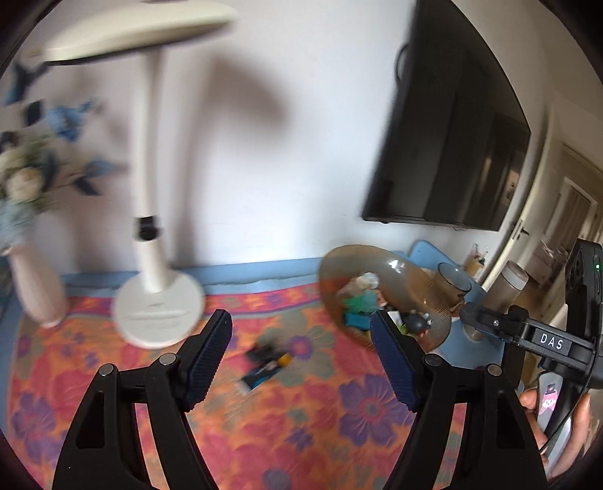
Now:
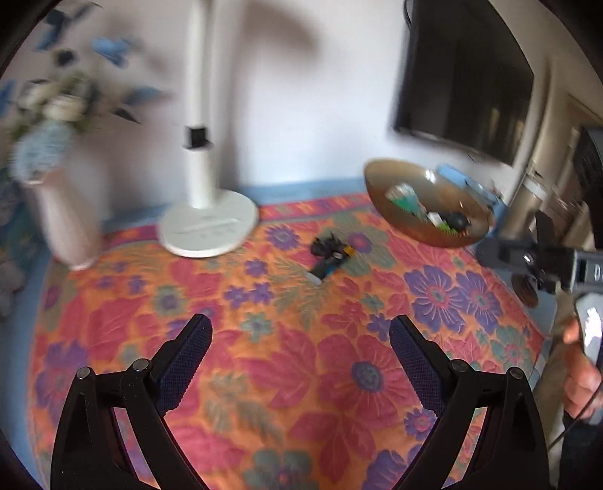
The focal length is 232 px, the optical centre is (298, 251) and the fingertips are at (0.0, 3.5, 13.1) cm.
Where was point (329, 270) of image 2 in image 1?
[260, 380]
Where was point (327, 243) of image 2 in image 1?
[262, 351]
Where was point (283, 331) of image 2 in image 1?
[207, 433]
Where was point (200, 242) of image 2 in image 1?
[147, 332]
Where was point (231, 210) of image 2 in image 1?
[178, 301]
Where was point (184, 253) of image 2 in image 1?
[132, 340]
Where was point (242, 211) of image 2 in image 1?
[188, 303]
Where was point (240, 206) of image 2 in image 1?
[187, 297]
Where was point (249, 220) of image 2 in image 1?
[194, 314]
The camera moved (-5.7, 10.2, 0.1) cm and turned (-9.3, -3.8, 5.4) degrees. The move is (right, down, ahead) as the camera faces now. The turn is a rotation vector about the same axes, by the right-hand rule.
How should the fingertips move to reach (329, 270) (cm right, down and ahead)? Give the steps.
Same point in image 1: (260, 380)
Lens distortion: too large to triangulate
Depth ~ 28.7 cm
Right of the camera = (x - centre x) * depth / focal length = (329 - 298) * 28.7 / 232 = 3.8 cm
Down from the camera = (y - centre y) * depth / focal length = (270 - 251) * 28.7 / 232 = 2.4 cm
From the fingertips = (right, down, depth) - fingertips = (3.8, 2.4, 28.7) - (0.0, 3.5, 13.1) = (3.8, -1.1, 15.6) cm
If I closed now, would that point be between the fingertips? no
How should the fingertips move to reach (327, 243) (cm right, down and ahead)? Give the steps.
Same point in image 1: (262, 351)
Lens distortion: too large to triangulate
Depth ~ 31.4 cm
Right of the camera = (x - centre x) * depth / focal length = (327 - 298) * 31.4 / 232 = 3.9 cm
Down from the camera = (y - centre y) * depth / focal length = (243 - 251) * 31.4 / 232 = -1.1 cm
From the fingertips = (right, down, depth) - fingertips = (3.9, -1.1, 31.4) - (0.0, 3.5, 13.1) = (3.9, -4.6, 18.3) cm
If I closed now, would that point be between the fingertips? no
